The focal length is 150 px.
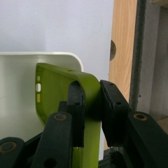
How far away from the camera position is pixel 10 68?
0.706 feet

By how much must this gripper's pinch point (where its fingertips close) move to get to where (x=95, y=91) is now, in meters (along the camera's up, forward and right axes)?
(0.002, -0.024, 0.003)

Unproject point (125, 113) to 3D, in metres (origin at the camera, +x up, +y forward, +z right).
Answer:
(-0.014, 0.074, 0.020)

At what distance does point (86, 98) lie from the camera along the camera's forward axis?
8.5 cm

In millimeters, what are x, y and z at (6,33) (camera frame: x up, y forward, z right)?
(71, 206, -108)

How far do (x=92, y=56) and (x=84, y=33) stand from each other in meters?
0.044

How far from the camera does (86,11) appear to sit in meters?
0.275

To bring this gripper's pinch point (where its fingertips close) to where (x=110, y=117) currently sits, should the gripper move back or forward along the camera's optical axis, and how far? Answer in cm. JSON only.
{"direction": "back", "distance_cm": 3.8}

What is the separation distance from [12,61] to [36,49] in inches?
1.58

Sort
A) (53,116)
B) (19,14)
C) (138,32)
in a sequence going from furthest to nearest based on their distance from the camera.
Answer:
(138,32) > (19,14) > (53,116)

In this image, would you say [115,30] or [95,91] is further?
[115,30]

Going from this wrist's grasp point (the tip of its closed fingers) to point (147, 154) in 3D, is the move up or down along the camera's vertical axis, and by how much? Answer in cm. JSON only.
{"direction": "down", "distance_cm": 1.7}

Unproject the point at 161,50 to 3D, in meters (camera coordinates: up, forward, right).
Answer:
(0.336, 1.561, 0.784)

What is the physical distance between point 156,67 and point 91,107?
1.635 m

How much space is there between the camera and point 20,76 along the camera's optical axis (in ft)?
0.739

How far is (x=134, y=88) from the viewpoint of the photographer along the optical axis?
4.601 feet

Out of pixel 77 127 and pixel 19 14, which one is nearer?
pixel 77 127

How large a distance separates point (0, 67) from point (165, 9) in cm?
172.9

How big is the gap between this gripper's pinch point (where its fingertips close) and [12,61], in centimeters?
15.3

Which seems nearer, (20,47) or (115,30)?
(20,47)

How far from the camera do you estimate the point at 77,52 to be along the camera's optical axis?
10.88 inches

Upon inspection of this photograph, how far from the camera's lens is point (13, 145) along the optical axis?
5.6cm

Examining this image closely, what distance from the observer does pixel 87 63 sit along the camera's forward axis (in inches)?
11.50

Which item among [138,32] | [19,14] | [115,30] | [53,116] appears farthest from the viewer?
[138,32]

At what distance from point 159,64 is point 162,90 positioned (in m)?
0.299

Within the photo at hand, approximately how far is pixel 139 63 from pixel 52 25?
128.1cm

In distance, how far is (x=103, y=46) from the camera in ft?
1.014
